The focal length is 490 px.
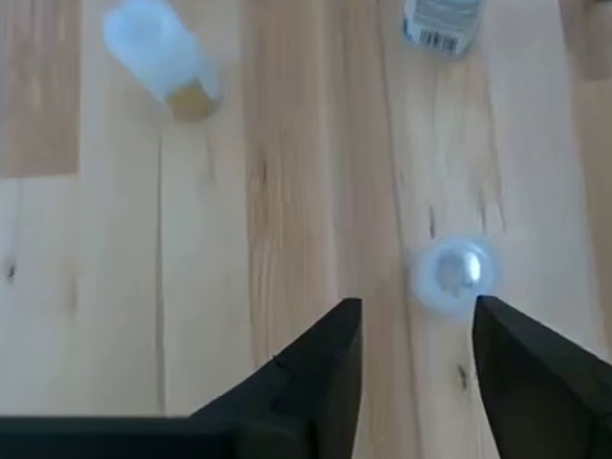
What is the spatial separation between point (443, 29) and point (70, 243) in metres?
0.216

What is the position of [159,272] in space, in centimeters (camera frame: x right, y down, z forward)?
(-7.3, 2.2, 25.9)

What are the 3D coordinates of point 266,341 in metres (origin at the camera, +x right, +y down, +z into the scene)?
(-0.019, 0.055, 0.246)

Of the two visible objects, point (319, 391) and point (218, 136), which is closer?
point (319, 391)

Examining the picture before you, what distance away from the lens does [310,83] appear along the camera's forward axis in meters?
0.265

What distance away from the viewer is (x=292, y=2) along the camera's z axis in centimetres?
27.4

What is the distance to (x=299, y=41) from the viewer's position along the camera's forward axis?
10.62 inches

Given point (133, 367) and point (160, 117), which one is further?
point (160, 117)

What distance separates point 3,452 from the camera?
0.124 ft

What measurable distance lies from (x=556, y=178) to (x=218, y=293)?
0.598 ft

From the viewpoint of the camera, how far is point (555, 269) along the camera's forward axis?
232 millimetres

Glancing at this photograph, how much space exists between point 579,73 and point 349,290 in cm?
16.9

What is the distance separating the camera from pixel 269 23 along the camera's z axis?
10.78 inches

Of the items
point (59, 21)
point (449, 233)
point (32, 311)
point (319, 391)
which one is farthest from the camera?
point (59, 21)

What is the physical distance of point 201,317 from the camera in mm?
252

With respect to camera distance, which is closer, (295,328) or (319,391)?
(319,391)

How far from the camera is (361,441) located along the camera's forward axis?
0.232m

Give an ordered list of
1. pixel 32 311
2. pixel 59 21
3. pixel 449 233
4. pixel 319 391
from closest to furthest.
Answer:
pixel 319 391, pixel 449 233, pixel 32 311, pixel 59 21

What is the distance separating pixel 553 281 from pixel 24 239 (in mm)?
270

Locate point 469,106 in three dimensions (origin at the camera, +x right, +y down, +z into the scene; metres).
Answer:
(0.086, -0.065, 0.251)

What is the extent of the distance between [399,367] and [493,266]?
0.225 feet

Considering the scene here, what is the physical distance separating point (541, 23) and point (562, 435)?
0.255 metres

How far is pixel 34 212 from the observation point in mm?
273
